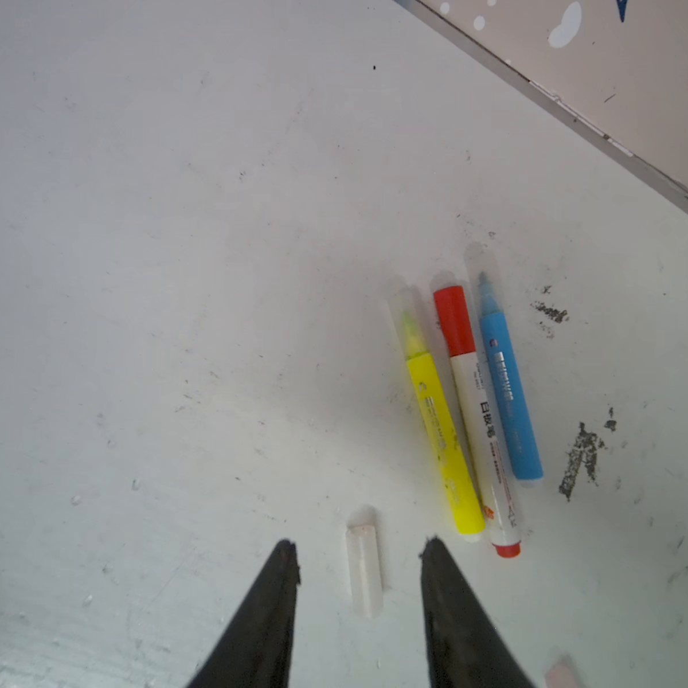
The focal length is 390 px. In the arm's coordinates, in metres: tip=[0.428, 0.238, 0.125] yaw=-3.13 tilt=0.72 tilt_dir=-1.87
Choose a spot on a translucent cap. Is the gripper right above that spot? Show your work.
Translucent cap: at (363, 572)
Where the gripper would land: (301, 490)
Offset right in the image ~ 0.033 m
Offset up in the image ~ -0.038 m
Image right, in the arm's axes = (cos(yaw), sin(yaw)) = (cos(-3.13), sin(-3.13)) = (-1.000, -0.012)
Image up, in the arm's axes = (-sin(yaw), cos(yaw)) = (0.012, -1.000)
Move = offset right * image right + offset up * image up = 0.033 * (-1.000, -0.012) + (-0.038) * (0.012, -1.000) = (-0.033, 0.038) m
Target = tip + move = (0.428, 0.238) + (-0.033, 0.038) = (0.395, 0.276) m
Distance to move = sqrt((-0.033)**2 + 0.038**2) = 0.050 m
Lined up (within 0.02 m)? 0.050 >= 0.02, so no
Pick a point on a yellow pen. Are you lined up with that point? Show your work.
Yellow pen: at (438, 434)
Where the gripper would land: (301, 490)
Offset right in the image ~ 0.072 m
Offset up in the image ~ 0.025 m
Image right, in the arm's axes = (cos(yaw), sin(yaw)) = (cos(-3.13), sin(-3.13)) = (-1.000, -0.012)
Image up, in the arm's axes = (-sin(yaw), cos(yaw)) = (0.012, -1.000)
Move = offset right * image right + offset up * image up = 0.072 * (-1.000, -0.012) + 0.025 * (0.012, -1.000) = (-0.072, -0.026) m
Target = tip + move = (0.428, 0.238) + (-0.072, -0.026) = (0.356, 0.212) m
Distance to move = sqrt((-0.072)**2 + (-0.026)**2) = 0.077 m
Lined up (within 0.02 m)? 0.077 >= 0.02, so no
